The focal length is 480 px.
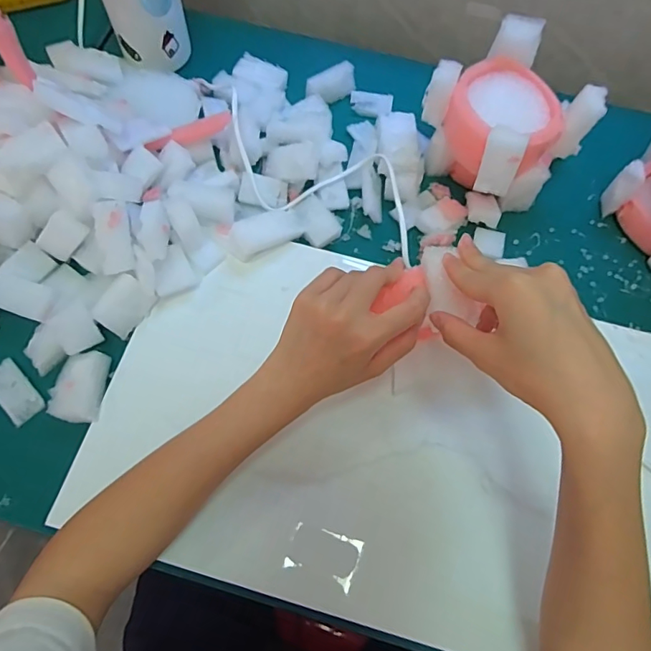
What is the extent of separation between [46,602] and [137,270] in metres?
0.261

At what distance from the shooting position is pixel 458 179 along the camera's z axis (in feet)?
1.661

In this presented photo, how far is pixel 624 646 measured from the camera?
25.6 cm

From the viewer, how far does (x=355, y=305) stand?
310mm

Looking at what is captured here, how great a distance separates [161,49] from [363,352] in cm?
43.8

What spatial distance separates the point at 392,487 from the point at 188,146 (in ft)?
1.252

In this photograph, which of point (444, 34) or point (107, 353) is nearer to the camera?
point (107, 353)

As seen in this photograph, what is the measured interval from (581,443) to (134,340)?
0.356 m

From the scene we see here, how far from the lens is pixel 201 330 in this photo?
455mm

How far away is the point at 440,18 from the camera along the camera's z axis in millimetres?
667

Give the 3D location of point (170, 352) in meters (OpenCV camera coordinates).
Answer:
(-0.143, 0.025, 0.442)

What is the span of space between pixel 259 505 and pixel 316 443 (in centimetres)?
6.6

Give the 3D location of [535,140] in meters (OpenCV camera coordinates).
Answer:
(0.185, -0.162, 0.437)

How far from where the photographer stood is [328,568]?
1.182 feet

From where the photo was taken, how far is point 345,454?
1.275 feet

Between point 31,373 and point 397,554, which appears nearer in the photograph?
point 397,554

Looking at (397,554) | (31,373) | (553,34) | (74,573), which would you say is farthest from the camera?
(553,34)

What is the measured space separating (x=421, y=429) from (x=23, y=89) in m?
0.449

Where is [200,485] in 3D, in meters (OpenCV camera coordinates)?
(-0.086, 0.110, 0.325)

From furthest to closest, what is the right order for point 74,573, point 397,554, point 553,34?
point 553,34 > point 397,554 > point 74,573

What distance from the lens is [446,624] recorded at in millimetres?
348

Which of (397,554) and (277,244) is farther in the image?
(277,244)

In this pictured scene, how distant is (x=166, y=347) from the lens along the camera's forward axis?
1.449ft
